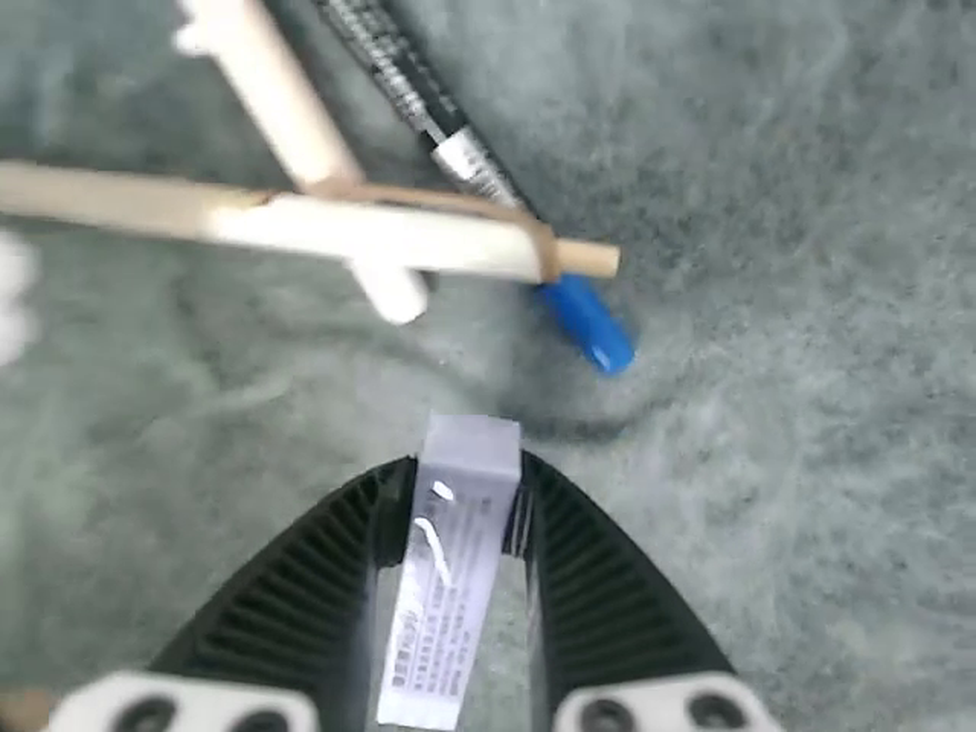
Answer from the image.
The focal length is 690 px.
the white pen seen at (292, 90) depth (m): 0.13
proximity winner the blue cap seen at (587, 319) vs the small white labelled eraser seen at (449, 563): small white labelled eraser
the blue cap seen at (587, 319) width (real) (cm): 1
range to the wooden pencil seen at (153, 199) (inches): 6
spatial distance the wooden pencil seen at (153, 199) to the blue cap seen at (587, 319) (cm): 9
